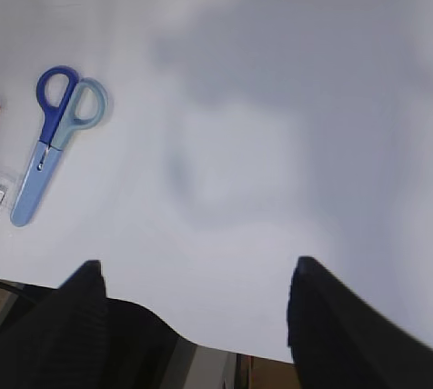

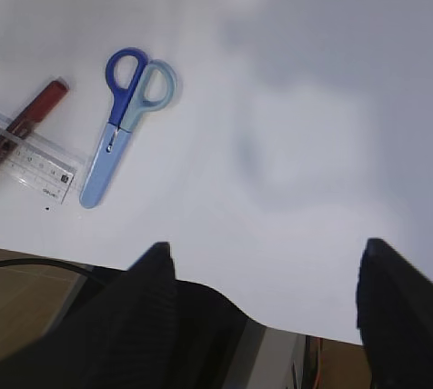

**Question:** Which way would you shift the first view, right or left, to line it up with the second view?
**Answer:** right

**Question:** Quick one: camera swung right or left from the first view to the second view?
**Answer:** left

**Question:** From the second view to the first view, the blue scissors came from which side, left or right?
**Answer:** right

